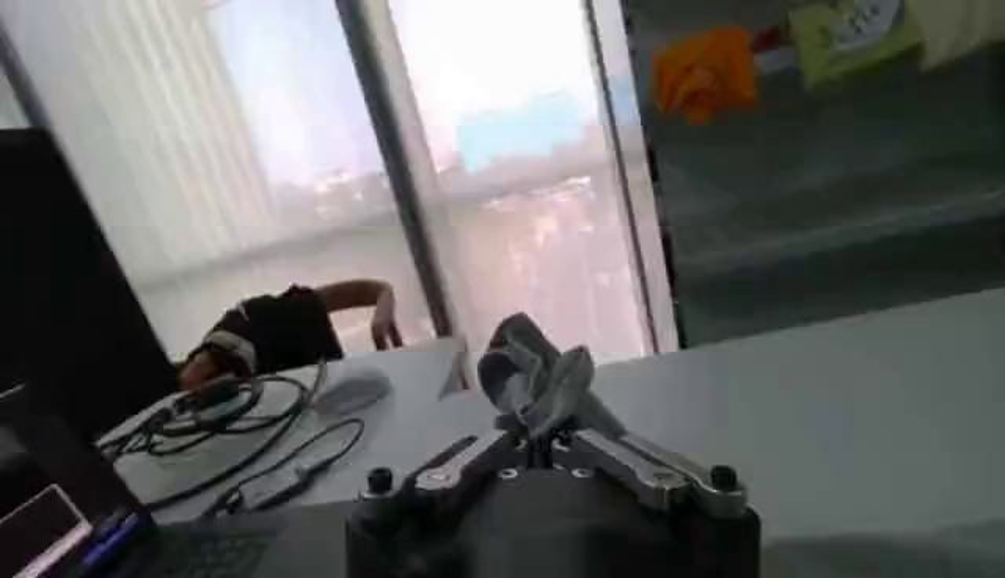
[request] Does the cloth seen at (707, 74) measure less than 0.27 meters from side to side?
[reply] Yes.
